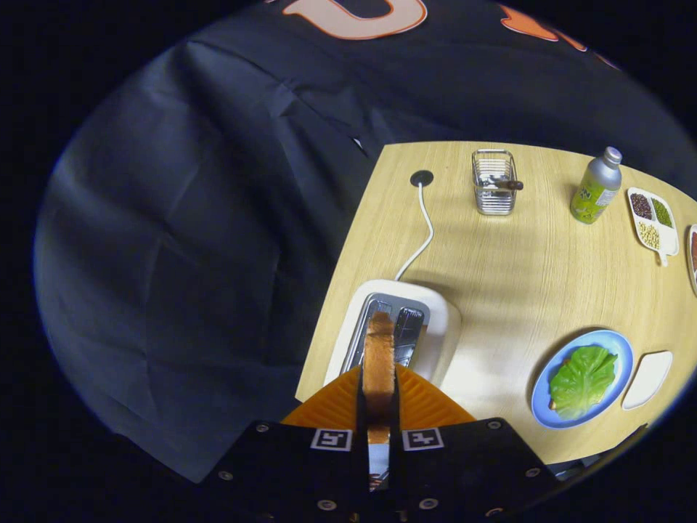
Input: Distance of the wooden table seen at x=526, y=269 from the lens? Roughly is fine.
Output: 32 cm
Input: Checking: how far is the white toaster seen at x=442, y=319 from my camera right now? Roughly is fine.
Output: 23 cm
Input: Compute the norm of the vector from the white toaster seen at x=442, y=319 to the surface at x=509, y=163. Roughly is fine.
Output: 34 cm
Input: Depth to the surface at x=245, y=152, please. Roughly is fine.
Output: 64 cm
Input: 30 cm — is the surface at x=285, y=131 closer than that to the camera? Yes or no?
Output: No
